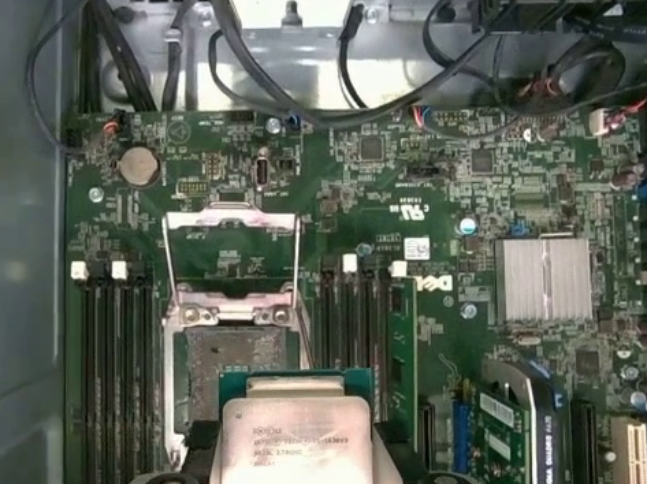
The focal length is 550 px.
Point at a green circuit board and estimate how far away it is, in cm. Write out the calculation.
Position in the image: (386, 194)
Opposite edges: (66, 304), (640, 294)
Span in the image = √((640 - 66)² + (304 - 294)²) = 574 px
Real span ≈ 30.0 cm
Depth = focal length · real span / span in the image = 550 · 30.0 / 574 = 28.7 cm
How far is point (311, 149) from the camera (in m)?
0.29
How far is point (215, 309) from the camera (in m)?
0.28
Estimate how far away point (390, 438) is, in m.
0.14
